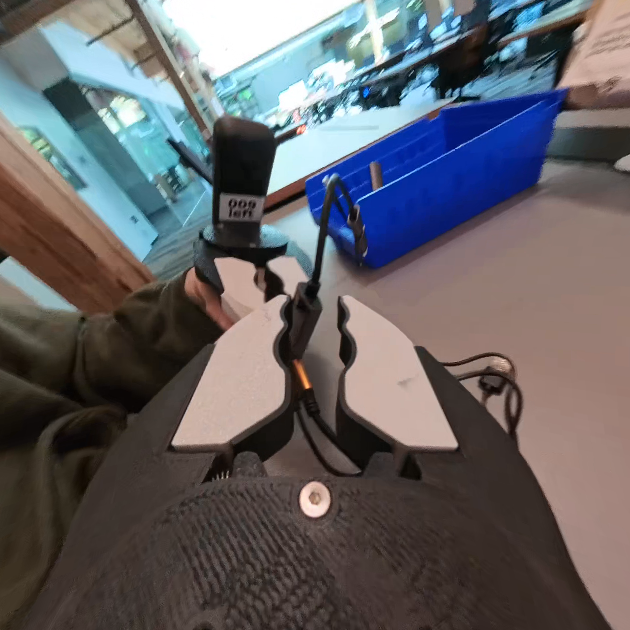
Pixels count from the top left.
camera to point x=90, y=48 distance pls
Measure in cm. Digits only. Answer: 438.1
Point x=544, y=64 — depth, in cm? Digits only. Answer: 333.6
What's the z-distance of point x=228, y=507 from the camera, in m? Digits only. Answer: 0.049
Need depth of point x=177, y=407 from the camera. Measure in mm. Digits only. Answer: 72
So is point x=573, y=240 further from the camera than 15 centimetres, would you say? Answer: Yes.
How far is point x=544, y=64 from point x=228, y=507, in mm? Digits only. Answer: 5428
